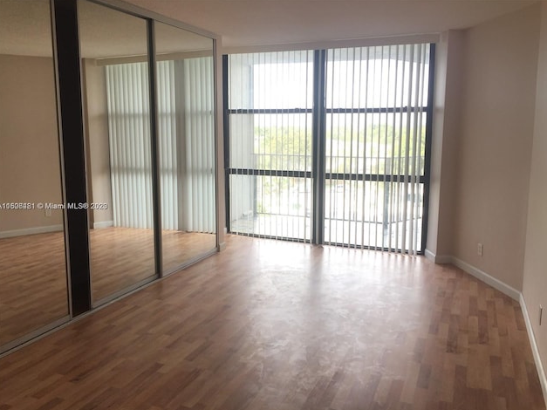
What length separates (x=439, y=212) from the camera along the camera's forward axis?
5.39 metres

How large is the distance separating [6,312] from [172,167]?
7.24ft

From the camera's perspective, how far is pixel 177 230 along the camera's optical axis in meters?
5.10

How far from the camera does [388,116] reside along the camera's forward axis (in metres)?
5.66

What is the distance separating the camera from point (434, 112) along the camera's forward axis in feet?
18.0

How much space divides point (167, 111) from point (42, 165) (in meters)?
1.68

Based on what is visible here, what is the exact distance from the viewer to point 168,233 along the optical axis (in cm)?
494

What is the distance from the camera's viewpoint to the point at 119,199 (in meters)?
4.25

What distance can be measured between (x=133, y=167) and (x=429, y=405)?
10.6ft

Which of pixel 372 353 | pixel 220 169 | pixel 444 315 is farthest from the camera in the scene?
pixel 220 169

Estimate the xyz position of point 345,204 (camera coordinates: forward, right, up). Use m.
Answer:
(6.10, 0.97, 0.01)

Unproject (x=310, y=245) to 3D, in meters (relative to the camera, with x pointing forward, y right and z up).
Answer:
(6.35, 0.51, -0.57)

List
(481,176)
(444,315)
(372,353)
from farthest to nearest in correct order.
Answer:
1. (481,176)
2. (444,315)
3. (372,353)

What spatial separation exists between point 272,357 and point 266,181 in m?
3.67

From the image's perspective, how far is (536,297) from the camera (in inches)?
132

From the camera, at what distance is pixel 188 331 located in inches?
141

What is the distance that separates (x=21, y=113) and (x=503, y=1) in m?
3.97

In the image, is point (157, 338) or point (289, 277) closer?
point (157, 338)

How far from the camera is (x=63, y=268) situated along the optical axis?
362cm

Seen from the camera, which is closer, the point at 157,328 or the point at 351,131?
the point at 157,328

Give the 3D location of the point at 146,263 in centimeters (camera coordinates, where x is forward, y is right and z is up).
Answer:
(467, -131, -61)

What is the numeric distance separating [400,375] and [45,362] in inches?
93.2

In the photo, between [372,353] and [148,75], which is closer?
[372,353]
